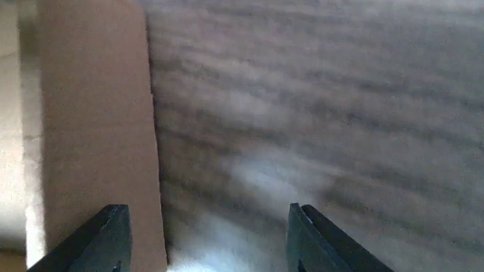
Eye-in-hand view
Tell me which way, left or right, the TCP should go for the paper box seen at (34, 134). Left
